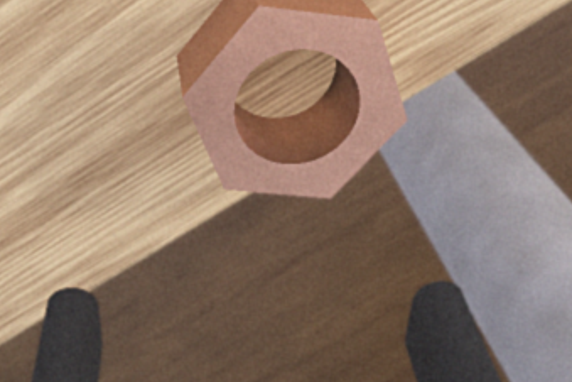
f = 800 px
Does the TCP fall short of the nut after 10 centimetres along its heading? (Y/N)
N

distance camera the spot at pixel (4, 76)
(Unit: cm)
Approximately 16.5 centimetres.

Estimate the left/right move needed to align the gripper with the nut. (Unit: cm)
From here, 1.6 centimetres to the right.

